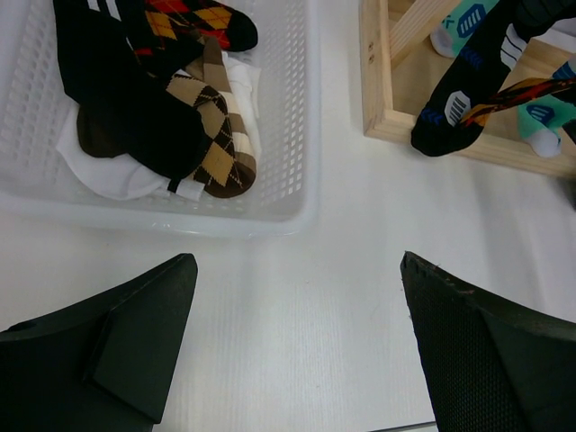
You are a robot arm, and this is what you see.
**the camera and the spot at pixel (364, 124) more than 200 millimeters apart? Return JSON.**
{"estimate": true}

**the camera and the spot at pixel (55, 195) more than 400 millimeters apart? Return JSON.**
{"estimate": false}

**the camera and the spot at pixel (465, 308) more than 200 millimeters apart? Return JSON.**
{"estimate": false}

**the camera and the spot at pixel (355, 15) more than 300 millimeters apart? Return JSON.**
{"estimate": true}

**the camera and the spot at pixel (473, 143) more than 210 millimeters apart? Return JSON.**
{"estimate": true}

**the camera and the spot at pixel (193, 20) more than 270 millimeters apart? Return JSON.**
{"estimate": true}

